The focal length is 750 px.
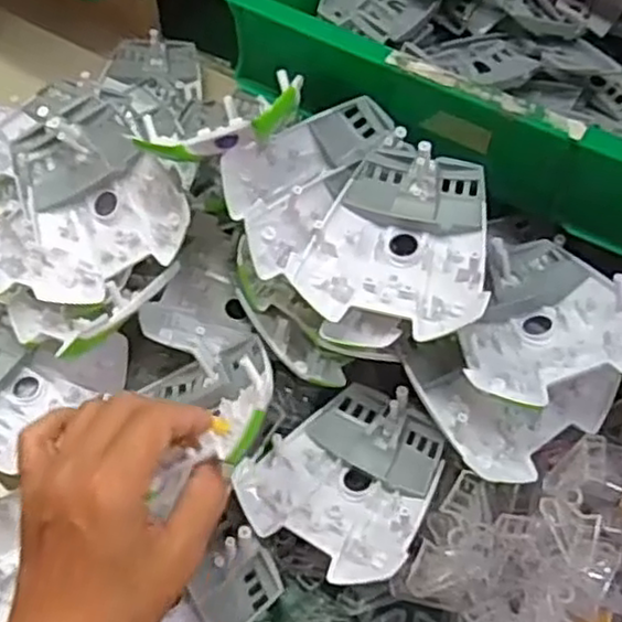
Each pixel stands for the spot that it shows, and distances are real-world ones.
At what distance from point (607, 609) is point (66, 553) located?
24.9 centimetres

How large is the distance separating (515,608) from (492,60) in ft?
1.131

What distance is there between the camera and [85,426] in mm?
352

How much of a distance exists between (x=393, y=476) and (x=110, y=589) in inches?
6.45

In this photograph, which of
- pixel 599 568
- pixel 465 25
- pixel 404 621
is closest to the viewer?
pixel 599 568

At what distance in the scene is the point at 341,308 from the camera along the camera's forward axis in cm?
39.6

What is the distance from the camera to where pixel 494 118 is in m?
0.413

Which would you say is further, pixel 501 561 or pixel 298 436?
pixel 298 436

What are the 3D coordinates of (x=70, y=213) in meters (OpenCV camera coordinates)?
(-0.147, -0.060, 0.463)

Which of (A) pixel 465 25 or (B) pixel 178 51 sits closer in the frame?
(A) pixel 465 25

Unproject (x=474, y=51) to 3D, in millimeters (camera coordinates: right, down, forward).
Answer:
(113, -179, 511)

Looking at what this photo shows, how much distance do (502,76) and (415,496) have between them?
280 millimetres

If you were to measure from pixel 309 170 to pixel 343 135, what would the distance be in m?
0.030

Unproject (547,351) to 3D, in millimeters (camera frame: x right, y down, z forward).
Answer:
(126, 21, 399)

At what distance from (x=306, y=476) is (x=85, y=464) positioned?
0.458 ft

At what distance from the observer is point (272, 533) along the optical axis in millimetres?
406

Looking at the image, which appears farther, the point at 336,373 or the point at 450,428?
the point at 336,373

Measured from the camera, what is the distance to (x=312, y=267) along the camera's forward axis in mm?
403

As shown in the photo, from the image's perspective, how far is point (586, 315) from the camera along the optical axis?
0.407 m

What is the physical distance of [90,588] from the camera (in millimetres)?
310

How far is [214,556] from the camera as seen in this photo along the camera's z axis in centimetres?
40.9

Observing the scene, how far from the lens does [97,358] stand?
476mm

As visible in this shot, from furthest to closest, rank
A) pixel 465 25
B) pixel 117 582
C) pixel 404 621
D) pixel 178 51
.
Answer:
pixel 178 51 > pixel 465 25 > pixel 404 621 > pixel 117 582
